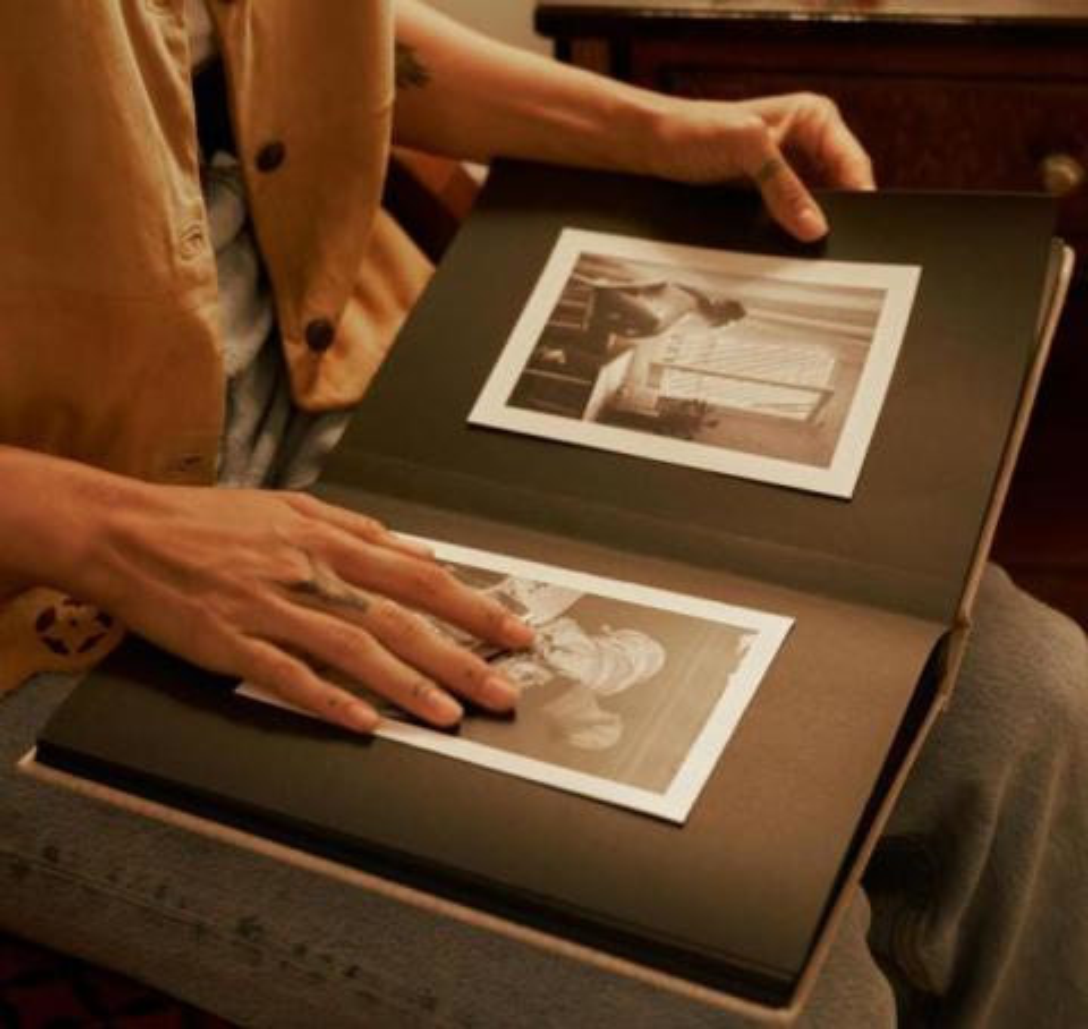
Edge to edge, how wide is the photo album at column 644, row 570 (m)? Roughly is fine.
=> It measures about 0.28 m.
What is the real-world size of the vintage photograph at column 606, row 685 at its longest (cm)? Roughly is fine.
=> Probably 19 cm.
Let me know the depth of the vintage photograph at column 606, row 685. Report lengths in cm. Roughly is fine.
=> Roughly 87 cm.
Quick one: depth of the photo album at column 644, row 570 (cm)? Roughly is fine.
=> Depth: 93 cm.
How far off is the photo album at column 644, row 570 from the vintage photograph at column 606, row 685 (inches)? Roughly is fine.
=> Just about 3 in.
